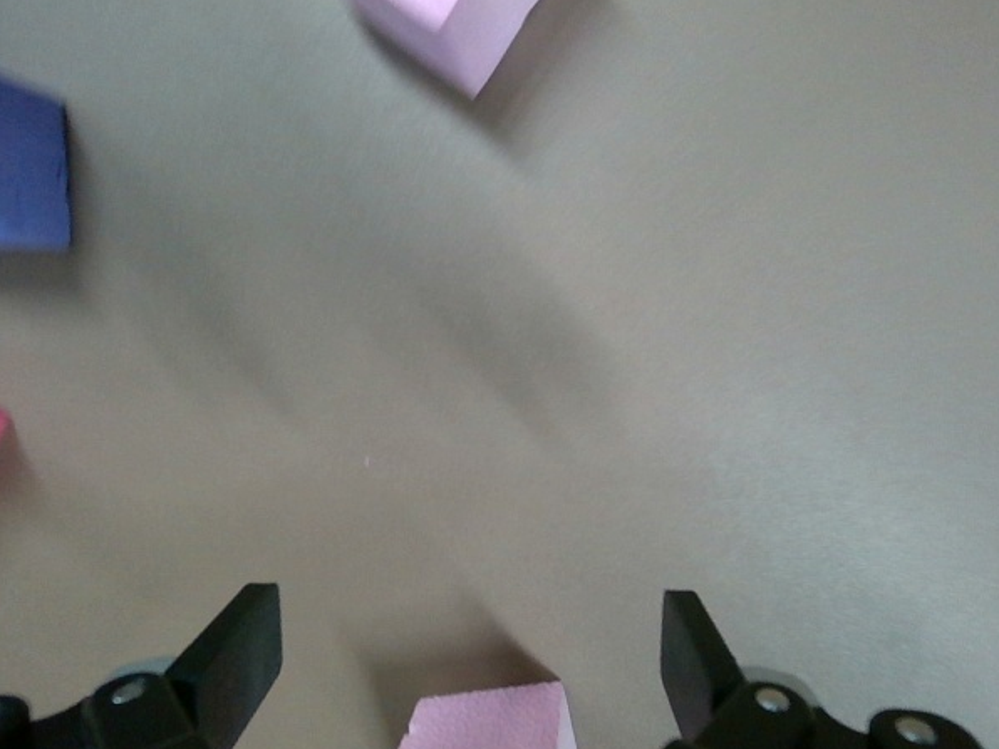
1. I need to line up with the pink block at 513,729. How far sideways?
right by 0.4 in
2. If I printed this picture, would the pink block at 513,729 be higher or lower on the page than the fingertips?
lower
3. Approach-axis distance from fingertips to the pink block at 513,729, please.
2.5 in
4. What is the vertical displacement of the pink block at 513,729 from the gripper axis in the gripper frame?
down by 2.8 in
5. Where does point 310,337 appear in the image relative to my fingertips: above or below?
above
